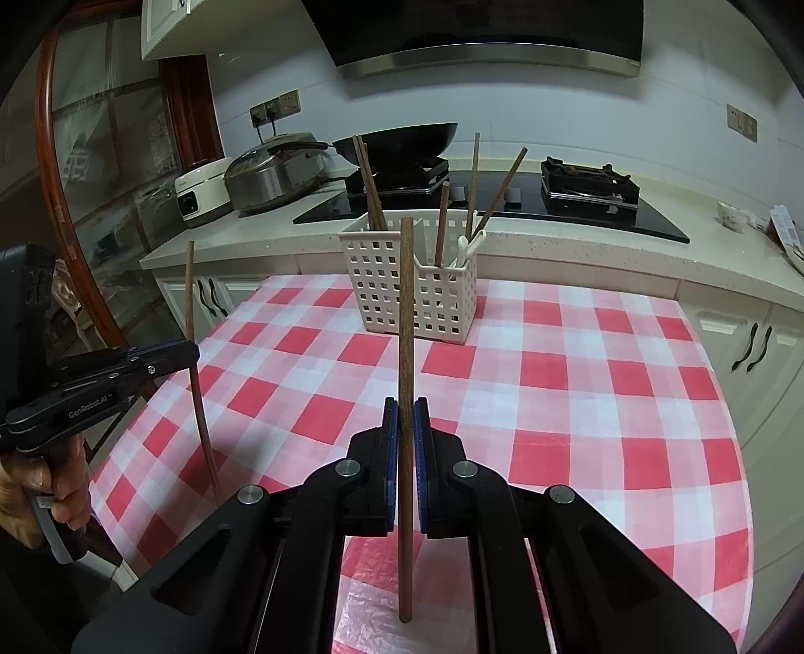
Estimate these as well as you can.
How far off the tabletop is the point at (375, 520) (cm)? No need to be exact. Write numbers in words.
Eighteen centimetres
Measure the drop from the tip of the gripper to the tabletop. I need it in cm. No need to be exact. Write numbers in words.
Fifteen centimetres
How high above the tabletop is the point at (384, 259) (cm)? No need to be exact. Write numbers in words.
Eleven centimetres
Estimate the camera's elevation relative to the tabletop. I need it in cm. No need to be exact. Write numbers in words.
Twenty-five centimetres
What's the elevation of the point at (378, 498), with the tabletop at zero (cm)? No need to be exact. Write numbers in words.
Eighteen centimetres
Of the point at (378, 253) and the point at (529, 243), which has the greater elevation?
The point at (378, 253)
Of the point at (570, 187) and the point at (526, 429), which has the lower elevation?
The point at (526, 429)
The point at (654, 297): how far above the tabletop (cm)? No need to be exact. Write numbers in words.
Zero centimetres
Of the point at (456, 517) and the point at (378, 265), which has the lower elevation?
The point at (378, 265)
